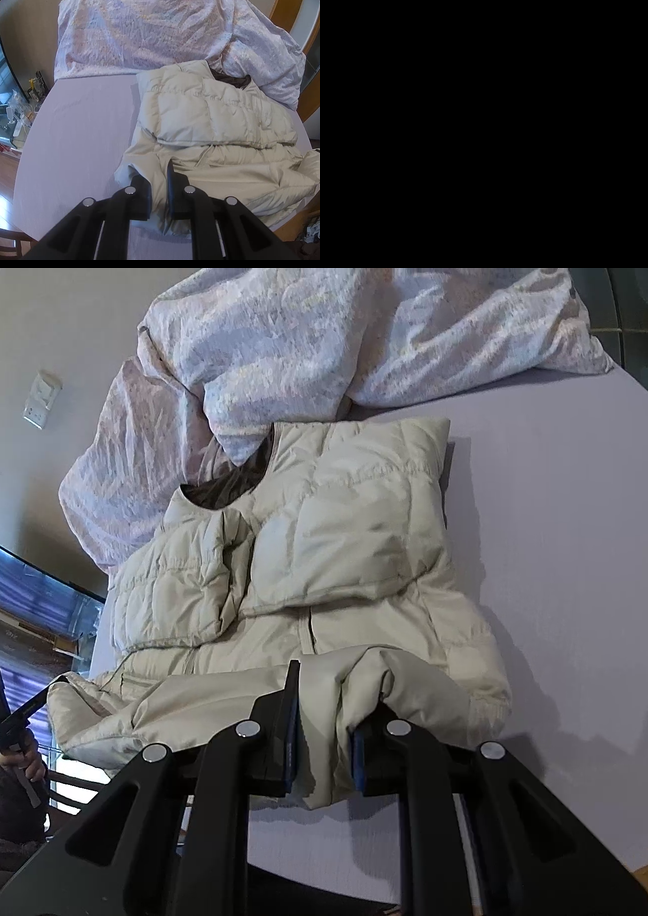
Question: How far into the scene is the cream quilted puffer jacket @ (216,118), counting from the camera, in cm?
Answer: ~23.3 cm

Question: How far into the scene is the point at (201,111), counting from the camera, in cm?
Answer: ~23.7 cm

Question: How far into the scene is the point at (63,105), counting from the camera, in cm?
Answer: ~29.4 cm

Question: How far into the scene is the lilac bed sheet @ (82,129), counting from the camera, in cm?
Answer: ~26.8 cm

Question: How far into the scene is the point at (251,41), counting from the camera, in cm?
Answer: ~34.1 cm

